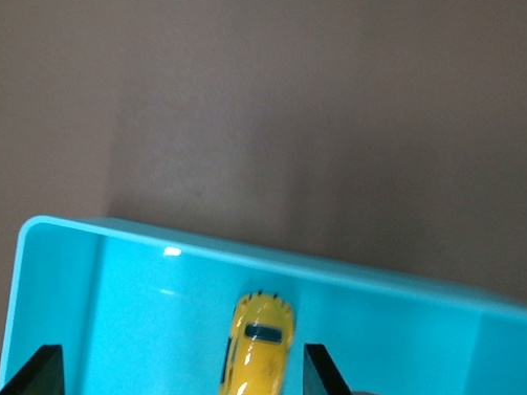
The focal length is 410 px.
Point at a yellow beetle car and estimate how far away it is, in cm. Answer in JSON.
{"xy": [263, 322], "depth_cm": 26.6}
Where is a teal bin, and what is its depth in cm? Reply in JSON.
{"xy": [135, 299], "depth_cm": 30.2}
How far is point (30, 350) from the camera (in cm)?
23.2
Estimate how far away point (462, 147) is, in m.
0.280
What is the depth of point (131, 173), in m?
0.305
